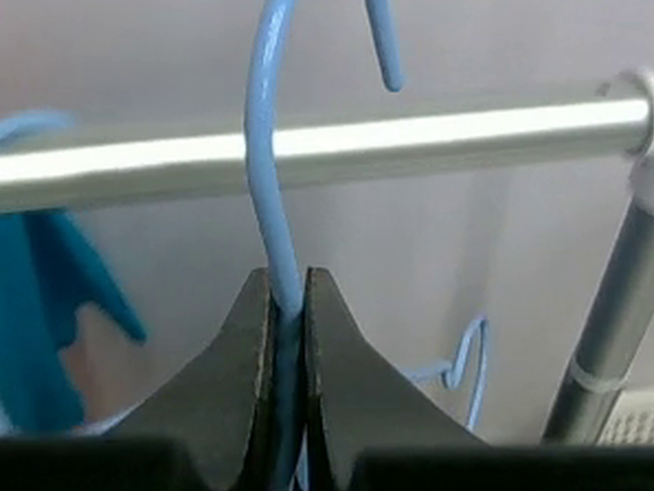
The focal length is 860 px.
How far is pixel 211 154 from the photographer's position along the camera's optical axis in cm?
20.7

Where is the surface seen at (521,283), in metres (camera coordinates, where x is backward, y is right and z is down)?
(-0.585, 0.130, 0.025)

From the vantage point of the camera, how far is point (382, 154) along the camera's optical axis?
8.53 inches

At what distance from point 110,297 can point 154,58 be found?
0.513 feet

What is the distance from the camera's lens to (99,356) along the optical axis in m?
0.632

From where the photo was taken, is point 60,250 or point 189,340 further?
point 189,340

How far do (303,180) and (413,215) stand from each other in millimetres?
325

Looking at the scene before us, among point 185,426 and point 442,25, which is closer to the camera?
point 185,426

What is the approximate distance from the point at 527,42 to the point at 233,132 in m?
0.282

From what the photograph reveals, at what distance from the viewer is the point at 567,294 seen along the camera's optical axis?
0.594 metres

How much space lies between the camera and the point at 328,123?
0.214 meters

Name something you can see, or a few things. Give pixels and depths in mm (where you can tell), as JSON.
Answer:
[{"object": "light-blue hanger", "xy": [264, 71]}, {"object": "clothes rail", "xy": [141, 165], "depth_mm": 204}]

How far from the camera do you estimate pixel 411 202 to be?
0.528 metres

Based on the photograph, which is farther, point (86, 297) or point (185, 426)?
point (86, 297)

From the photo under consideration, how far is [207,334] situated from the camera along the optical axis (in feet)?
2.020

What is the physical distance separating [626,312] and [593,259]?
11.23 inches

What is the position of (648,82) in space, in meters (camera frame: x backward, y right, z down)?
(-0.227, 0.085, -0.043)

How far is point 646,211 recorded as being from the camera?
0.851 ft
